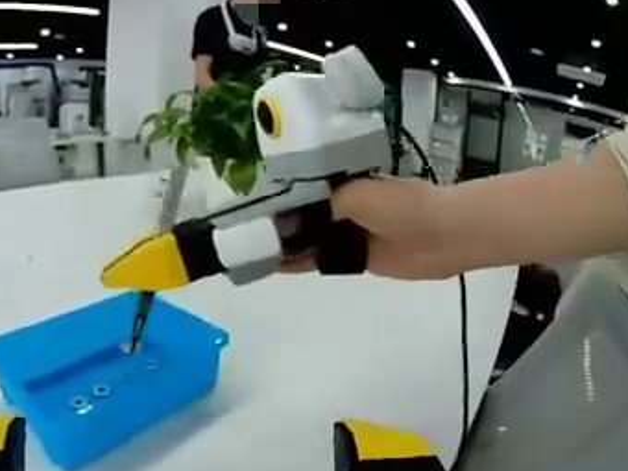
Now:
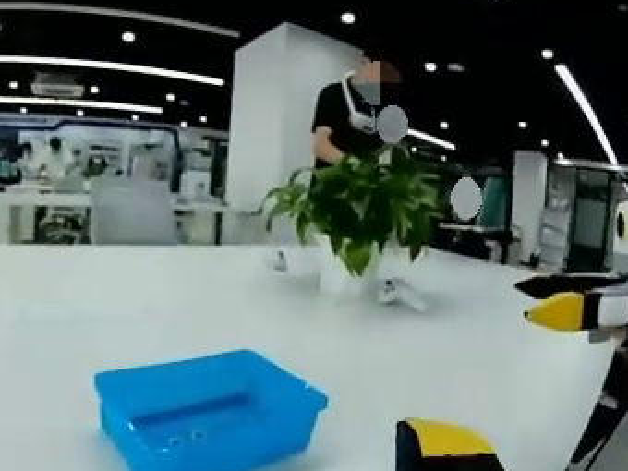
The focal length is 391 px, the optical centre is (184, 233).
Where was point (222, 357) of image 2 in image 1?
[115, 300]
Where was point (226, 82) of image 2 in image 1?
[102, 11]
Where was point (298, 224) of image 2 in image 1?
[178, 149]
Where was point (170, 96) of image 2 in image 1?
[45, 31]
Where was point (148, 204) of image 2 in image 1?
[28, 143]
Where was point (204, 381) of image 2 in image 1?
[96, 331]
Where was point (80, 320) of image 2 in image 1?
out of view
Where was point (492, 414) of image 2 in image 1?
[401, 332]
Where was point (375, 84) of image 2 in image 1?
[253, 5]
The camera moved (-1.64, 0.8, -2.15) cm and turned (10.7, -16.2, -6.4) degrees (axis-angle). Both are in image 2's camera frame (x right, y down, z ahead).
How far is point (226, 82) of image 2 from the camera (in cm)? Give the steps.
In image 1: (102, 11)
Lens distortion: too large to triangulate
Depth by eye ~ 520.6 cm
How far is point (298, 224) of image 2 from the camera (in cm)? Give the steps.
In image 1: (178, 149)
Lens distortion: small
Without the rotation = (178, 149) rotated by (-10.7, 16.2, 6.4) degrees = (296, 228)
Disparity in y = 228 - 224 = 4 px, too small to triangulate
Depth by eye ~ 82.9 cm
